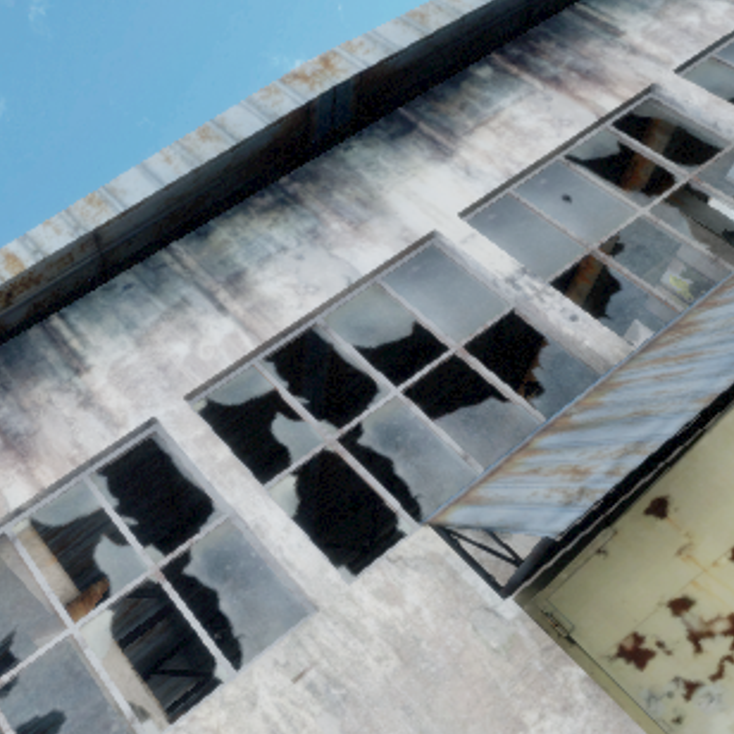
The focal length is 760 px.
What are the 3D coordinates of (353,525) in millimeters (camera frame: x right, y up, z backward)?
(-549, -5192, -24812)

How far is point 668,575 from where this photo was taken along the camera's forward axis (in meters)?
6.43

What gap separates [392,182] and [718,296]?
3.86 m

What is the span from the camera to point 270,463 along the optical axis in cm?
1605

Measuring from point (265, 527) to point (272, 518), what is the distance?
0.12 metres

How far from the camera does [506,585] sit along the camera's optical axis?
269 inches

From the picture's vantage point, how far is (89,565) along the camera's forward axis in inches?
524

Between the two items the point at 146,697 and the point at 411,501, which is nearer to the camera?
the point at 146,697

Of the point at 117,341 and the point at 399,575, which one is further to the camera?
the point at 117,341

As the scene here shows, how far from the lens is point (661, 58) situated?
38.5 feet

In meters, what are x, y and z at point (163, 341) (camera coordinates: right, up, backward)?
(-2.29, 0.27, -8.28)

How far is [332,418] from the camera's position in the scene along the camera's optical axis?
16.9 metres

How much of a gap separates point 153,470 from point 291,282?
5.52 metres

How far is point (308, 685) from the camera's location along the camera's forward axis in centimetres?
640

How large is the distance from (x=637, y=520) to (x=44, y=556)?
20.5 feet

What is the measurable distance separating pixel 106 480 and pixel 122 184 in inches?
207

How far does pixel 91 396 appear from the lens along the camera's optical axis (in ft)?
25.6

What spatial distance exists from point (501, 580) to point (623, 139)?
21.5ft

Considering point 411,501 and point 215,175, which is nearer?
point 215,175

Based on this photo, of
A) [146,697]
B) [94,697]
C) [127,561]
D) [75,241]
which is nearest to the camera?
[75,241]

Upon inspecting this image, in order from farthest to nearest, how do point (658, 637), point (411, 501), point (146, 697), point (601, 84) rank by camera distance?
point (411, 501) > point (601, 84) > point (146, 697) > point (658, 637)

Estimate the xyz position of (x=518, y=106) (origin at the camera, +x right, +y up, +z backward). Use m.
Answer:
(1.89, 3.44, -10.97)

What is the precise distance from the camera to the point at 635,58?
1170 cm
